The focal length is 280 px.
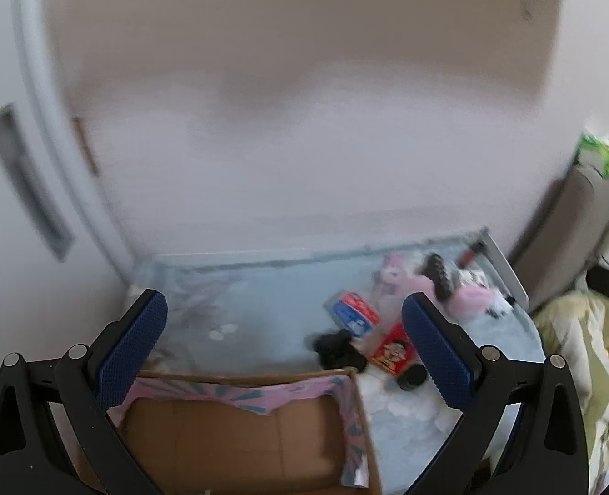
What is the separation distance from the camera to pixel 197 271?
47.7 cm

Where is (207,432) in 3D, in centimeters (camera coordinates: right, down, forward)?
(-12.1, 24.7, 29.1)

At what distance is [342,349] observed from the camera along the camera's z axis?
372 millimetres

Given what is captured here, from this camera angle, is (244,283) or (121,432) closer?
(121,432)

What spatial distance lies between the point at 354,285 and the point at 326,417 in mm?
234

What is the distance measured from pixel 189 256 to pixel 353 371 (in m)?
0.34

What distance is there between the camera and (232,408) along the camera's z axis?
32.0 cm

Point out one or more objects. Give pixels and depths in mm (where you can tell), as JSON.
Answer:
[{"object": "table", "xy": [277, 295], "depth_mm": 464}, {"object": "small black round lid", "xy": [411, 380], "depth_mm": 339}, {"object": "red box", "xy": [392, 352]}, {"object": "blue card pack", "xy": [351, 313], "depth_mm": 420}, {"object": "cardboard box", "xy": [240, 445], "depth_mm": 286}]

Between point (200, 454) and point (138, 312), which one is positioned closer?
point (138, 312)

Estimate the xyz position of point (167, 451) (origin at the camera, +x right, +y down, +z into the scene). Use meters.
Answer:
(-0.174, 0.277, 0.263)

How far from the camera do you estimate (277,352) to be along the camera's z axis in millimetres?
398

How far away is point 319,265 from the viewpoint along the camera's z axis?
0.51 metres

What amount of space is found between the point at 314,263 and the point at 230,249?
153 mm

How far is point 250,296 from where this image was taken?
45.9 centimetres

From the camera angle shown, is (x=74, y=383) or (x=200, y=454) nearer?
(x=74, y=383)

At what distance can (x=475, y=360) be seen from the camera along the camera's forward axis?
0.221ft

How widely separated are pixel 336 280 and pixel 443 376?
413 mm

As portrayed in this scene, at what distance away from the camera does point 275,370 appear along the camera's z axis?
0.38 meters
